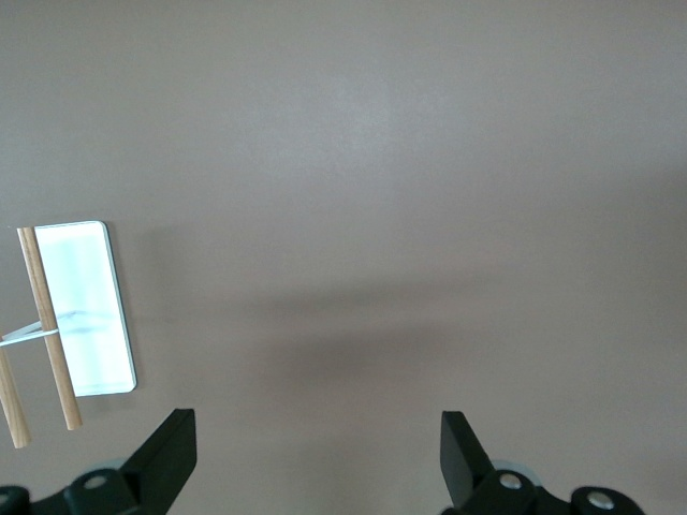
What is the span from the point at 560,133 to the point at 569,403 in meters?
0.363

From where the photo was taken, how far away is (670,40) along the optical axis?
493 mm

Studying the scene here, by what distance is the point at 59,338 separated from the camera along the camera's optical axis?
474 mm

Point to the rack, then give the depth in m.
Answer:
(81,311), 0.565 m

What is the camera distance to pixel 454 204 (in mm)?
531

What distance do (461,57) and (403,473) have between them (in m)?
0.564

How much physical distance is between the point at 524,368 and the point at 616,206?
0.794 feet

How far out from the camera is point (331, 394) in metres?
0.578

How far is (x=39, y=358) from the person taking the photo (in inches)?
22.85

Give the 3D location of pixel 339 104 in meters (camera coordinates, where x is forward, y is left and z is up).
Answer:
(0.515, 0.009, 0.195)

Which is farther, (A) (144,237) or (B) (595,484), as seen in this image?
(B) (595,484)

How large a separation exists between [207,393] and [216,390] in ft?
0.044

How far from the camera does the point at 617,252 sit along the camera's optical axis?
535 mm

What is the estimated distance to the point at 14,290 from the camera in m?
0.565

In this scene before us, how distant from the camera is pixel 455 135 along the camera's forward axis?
517mm

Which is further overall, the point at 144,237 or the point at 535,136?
the point at 144,237

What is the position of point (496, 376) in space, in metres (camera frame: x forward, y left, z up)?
(0.567, -0.205, -0.156)
